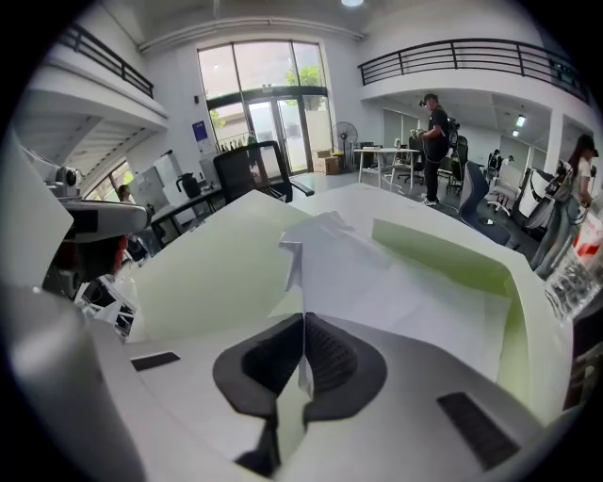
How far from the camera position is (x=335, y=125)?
351.9cm

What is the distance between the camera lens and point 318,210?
0.364 meters

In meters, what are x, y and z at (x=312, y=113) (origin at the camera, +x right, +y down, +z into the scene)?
(0.202, -4.095, 3.561)

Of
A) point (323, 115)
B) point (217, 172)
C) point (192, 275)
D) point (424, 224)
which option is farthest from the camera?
point (323, 115)

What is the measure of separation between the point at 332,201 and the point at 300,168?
474.2 centimetres

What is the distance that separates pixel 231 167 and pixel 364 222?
42.02 inches

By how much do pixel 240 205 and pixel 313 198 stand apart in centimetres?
22.2

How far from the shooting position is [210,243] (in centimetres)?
22.7

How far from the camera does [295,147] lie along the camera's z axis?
4030 mm

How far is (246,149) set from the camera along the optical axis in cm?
92.2

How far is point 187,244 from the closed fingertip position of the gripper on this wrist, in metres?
0.253

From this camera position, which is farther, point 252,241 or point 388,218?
point 388,218

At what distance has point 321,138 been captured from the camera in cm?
410.1

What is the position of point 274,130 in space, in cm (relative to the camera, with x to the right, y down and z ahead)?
(-93.2, -340.0, 356.8)

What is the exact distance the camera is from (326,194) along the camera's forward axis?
0.440 metres

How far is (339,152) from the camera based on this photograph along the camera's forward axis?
13.457 feet

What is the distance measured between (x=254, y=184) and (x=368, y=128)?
563.1 centimetres

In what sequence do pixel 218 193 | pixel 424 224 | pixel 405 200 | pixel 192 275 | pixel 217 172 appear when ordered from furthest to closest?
pixel 218 193, pixel 217 172, pixel 405 200, pixel 424 224, pixel 192 275

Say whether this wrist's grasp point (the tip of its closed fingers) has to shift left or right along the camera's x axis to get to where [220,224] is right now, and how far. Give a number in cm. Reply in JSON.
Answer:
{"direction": "left", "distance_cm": 16.4}

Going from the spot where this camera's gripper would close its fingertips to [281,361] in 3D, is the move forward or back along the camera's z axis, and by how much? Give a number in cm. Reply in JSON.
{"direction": "back", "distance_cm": 2.5}

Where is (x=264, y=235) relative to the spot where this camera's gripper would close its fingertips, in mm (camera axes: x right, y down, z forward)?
(-63, -67, 128)

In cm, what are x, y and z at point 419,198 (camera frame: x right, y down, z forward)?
(206.0, -83.2, 212.8)

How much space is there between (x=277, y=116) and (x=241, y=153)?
391.9 cm

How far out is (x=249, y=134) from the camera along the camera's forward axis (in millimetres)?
3330

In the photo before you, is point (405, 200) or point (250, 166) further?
point (250, 166)

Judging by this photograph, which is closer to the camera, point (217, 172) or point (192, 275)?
point (192, 275)

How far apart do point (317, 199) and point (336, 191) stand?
8.2 cm
